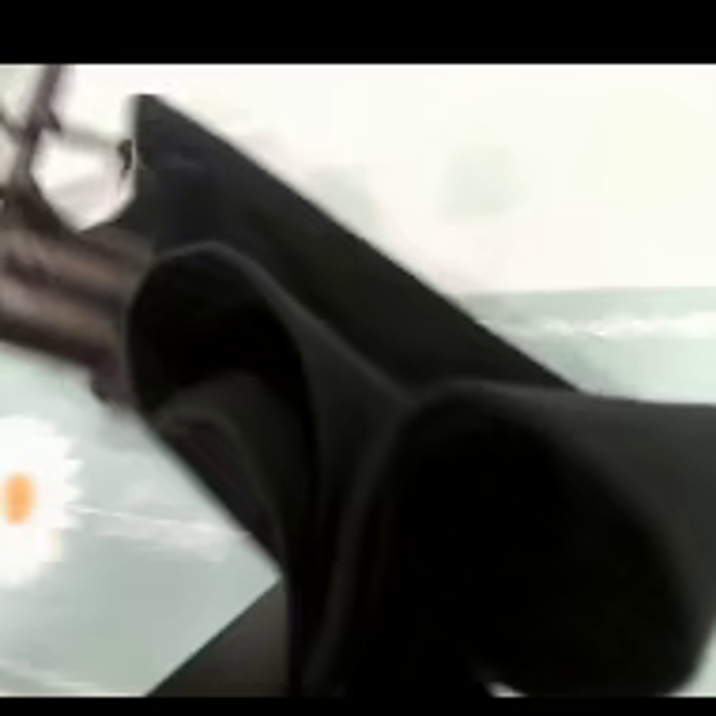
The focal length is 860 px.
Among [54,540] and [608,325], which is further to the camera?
[54,540]

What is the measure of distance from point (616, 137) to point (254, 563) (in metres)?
0.288

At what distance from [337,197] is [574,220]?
0.456 ft

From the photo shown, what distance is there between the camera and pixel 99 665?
52.1cm

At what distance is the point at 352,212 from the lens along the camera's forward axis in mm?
494

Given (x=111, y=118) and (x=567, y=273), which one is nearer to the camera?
(x=567, y=273)

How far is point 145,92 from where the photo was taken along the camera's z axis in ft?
1.981

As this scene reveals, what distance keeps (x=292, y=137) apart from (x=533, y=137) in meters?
0.151

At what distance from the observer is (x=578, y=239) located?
1.397 ft

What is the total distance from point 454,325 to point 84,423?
0.272 metres

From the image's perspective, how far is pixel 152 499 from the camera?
524 millimetres

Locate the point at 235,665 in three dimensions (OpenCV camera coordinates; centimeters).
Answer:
(-2.0, 5.1, 13.8)

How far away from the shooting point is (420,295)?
449mm

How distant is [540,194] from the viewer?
0.440 meters

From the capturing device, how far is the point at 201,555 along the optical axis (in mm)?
497

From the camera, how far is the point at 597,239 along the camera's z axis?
421 mm

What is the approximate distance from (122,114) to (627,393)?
1.320 ft

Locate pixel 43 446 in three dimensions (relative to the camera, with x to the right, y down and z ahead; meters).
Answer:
(-0.218, 0.061, 0.584)

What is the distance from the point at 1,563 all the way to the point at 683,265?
473mm

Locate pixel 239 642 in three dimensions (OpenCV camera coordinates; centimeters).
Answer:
(-2.1, 5.0, 14.7)

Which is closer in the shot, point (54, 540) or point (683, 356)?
point (683, 356)
